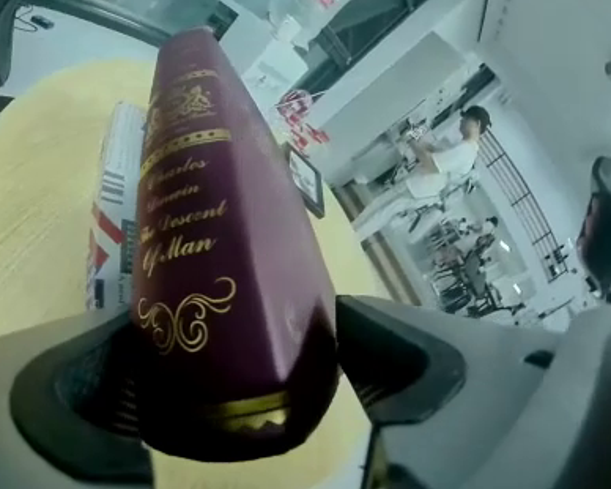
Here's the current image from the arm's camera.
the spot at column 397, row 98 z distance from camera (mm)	1766
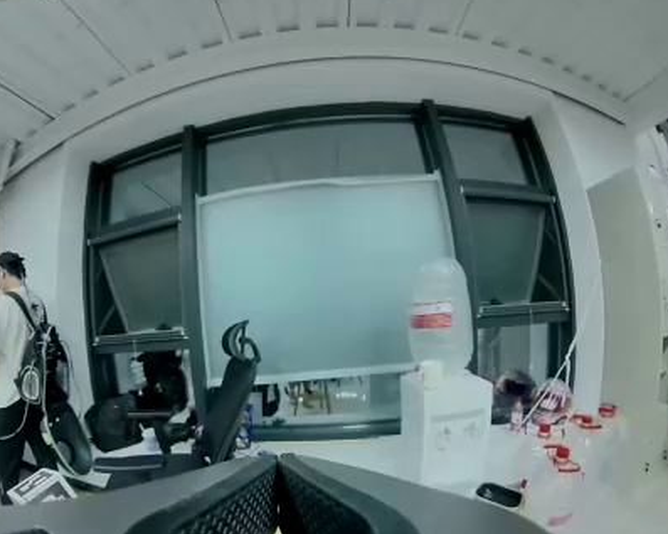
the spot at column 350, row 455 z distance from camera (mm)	1121
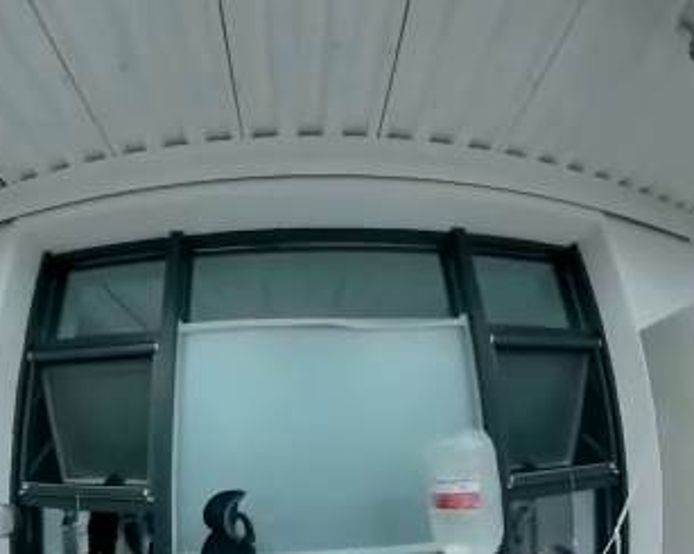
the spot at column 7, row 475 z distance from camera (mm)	1024
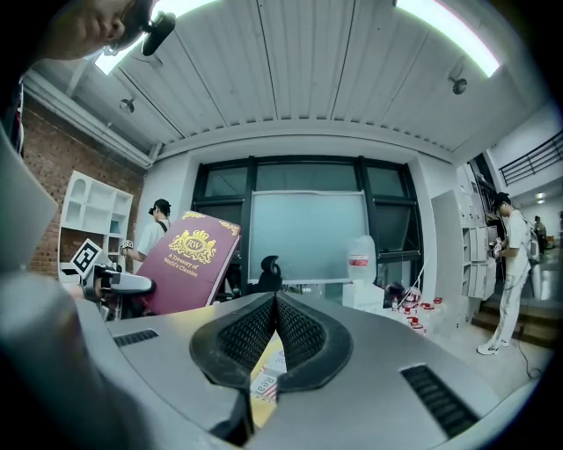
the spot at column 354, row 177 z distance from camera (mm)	1823
